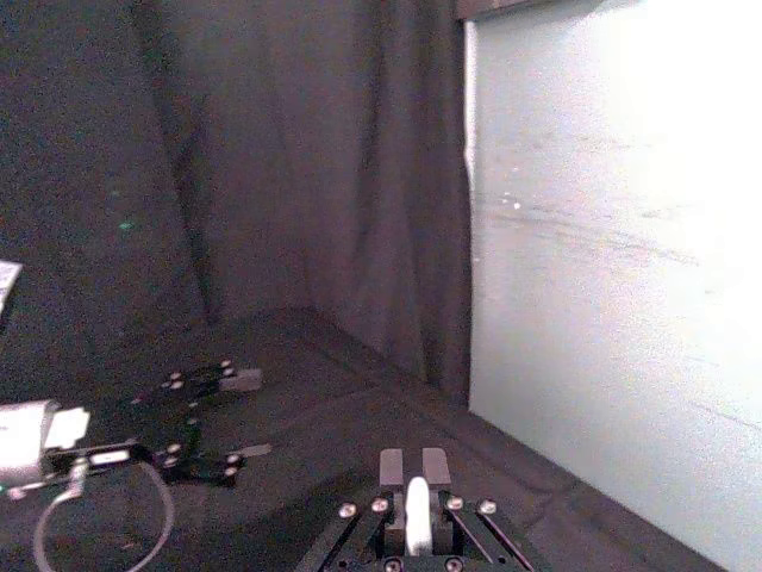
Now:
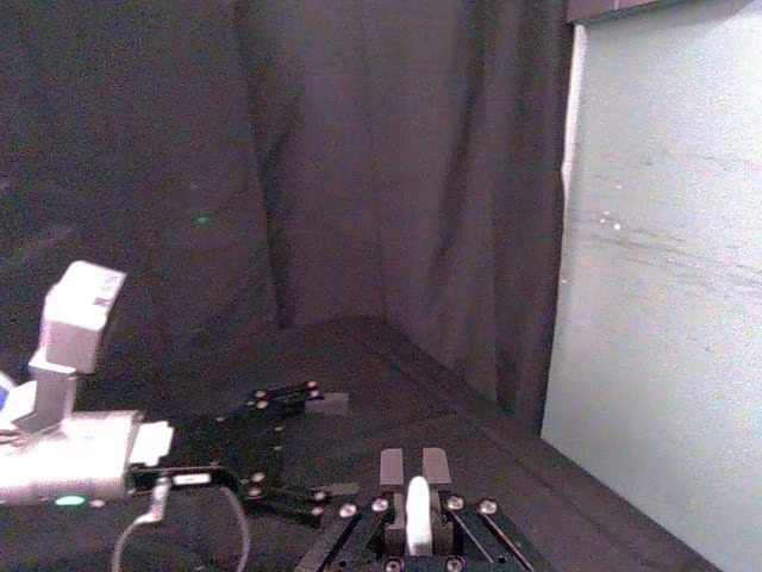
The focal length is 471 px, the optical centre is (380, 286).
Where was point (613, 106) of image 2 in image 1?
[504, 95]
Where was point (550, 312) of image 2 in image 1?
[467, 290]
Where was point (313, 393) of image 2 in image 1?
[227, 371]
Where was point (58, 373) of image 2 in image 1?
out of view
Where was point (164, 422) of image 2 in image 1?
[80, 408]
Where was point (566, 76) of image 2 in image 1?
[461, 69]
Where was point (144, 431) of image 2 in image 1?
[59, 419]
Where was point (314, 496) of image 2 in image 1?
[228, 459]
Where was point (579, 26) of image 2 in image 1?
[468, 23]
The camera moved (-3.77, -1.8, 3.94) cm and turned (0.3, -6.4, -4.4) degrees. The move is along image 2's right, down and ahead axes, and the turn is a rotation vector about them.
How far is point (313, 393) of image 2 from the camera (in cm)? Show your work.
Same point in image 1: (227, 371)
Lens distortion: small
Corrected for the turn = (227, 371) rotated by (-0.3, 6.4, 4.4) degrees = (277, 361)
Disparity in x = 277 − 313 = -36 px
Pixels from centre = 277 − 380 = -103 px
Depth = (focal length × move right − pixels from centre × move ahead) / disparity = (471 × (-3.77) − (-103) × 3.94) / (-36) = (-1775.67 − (-405.82)) / (-36) = -1369.85 / (-36) = 38.1 cm
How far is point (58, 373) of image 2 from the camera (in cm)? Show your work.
Same point in image 1: out of view, so can't triangulate
Depth by eye ≈ 23.6 cm
